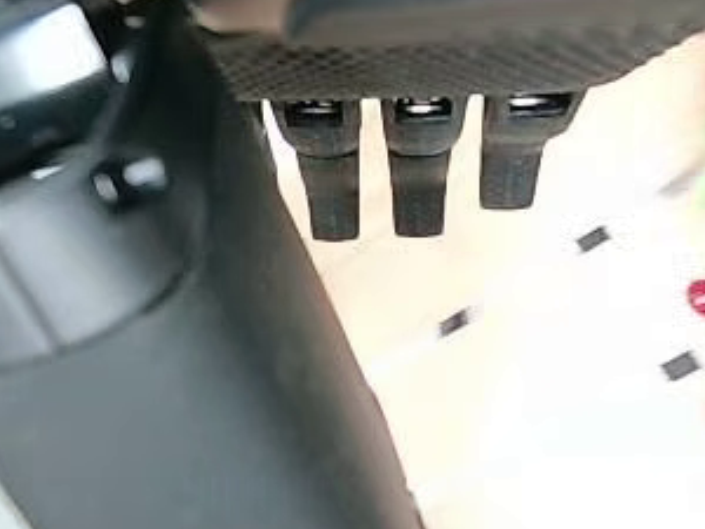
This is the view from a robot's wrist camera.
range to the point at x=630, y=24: 7 cm
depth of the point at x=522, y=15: 6 cm
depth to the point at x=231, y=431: 6 cm
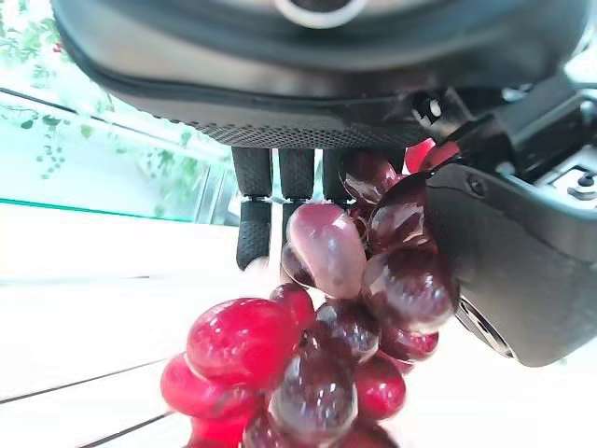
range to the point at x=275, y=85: 6 cm
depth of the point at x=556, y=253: 6 cm
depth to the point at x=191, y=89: 6 cm
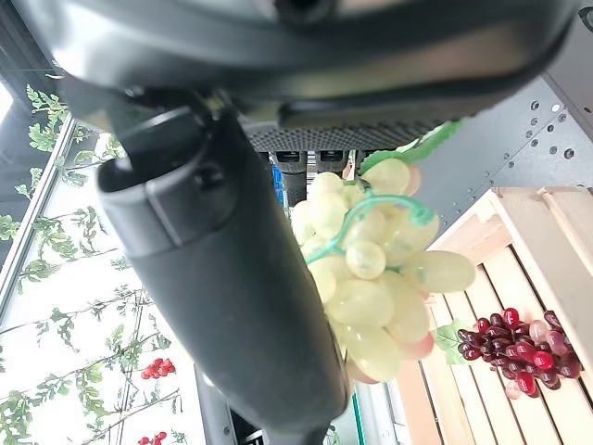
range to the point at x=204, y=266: 6 cm
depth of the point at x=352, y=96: 5 cm
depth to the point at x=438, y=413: 55 cm
